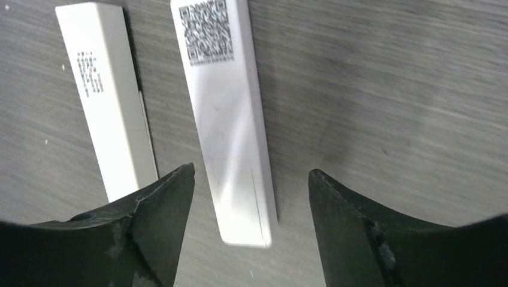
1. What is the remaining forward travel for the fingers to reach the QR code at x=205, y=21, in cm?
4.8
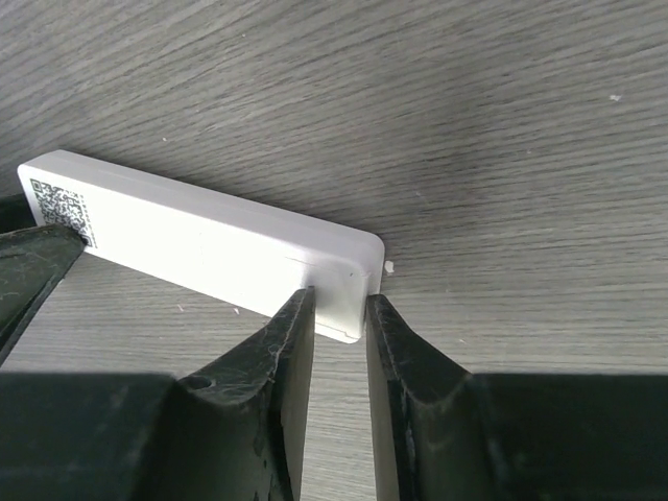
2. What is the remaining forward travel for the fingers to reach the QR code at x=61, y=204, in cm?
4.5
